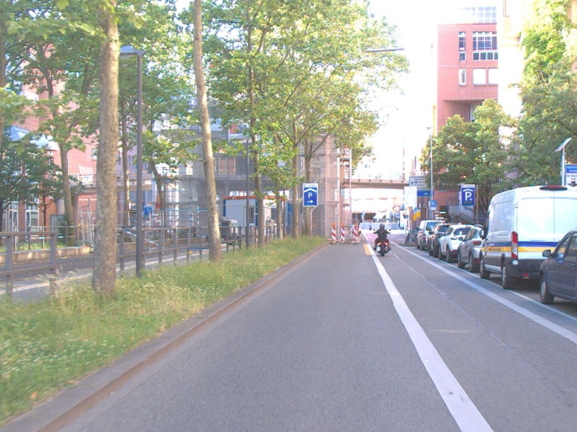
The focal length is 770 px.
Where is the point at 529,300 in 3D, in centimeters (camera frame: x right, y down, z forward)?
(498, 168, 1570)

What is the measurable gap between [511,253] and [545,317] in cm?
596

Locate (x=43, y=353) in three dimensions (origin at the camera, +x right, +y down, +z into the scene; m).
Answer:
(-2.42, 1.30, 7.68)

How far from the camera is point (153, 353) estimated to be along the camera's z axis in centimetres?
834

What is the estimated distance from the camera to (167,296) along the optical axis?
12.6 meters

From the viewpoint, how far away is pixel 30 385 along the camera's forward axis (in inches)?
252

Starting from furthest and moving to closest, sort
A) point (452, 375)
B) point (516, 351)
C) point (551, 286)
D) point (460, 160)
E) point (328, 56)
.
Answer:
point (460, 160), point (328, 56), point (551, 286), point (516, 351), point (452, 375)

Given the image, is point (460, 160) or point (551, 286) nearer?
point (551, 286)

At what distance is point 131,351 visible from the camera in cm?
841

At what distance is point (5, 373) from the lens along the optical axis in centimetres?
644

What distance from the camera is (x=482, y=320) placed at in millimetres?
12332

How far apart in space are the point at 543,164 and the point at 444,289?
23.4 metres

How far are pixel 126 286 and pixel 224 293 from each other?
6.15 ft

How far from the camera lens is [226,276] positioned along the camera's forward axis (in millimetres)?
15875

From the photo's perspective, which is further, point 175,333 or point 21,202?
point 21,202

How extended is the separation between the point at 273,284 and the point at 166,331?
901 cm

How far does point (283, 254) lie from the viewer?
2865cm

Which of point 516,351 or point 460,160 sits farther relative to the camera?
point 460,160

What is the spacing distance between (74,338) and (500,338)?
5.69 meters

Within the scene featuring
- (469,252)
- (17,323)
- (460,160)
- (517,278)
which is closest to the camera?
(17,323)

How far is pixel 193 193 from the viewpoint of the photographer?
7332cm

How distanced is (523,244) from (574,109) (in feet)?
53.4

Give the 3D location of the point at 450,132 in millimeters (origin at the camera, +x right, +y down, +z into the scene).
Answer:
(12633, -6239, 59503)
